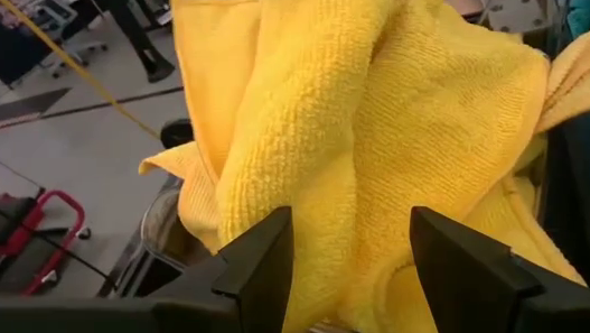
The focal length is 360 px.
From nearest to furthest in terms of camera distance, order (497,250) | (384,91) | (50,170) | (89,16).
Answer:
(497,250) < (384,91) < (50,170) < (89,16)

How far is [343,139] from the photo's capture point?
124 millimetres

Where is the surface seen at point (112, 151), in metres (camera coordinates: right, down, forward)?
(-1.197, -0.096, 2.472)

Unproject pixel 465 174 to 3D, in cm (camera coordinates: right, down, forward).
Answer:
(6.5, 0.3, 13.3)

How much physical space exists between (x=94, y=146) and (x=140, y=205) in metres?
1.001

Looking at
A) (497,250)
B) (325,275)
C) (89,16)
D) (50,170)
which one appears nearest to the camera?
(497,250)

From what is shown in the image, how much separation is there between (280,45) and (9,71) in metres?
5.346

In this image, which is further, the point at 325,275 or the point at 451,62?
the point at 451,62

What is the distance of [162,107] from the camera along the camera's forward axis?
8.832ft

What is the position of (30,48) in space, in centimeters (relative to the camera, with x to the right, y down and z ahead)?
(-302.6, -135.1, 435.6)

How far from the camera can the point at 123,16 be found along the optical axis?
9.831 ft

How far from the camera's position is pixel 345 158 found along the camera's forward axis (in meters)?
0.126

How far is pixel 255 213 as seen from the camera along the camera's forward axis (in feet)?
0.372

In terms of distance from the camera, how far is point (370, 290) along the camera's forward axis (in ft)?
0.400

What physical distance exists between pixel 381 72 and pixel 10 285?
7.036 ft

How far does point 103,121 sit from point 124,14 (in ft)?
2.921

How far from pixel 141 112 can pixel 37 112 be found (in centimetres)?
146.3

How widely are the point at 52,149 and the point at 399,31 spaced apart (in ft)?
10.741

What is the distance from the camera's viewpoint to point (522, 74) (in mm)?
149

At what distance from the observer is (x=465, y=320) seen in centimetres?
7.1

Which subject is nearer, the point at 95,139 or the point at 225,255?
the point at 225,255

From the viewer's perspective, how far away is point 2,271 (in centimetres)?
182.2

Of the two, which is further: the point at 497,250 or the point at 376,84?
the point at 376,84
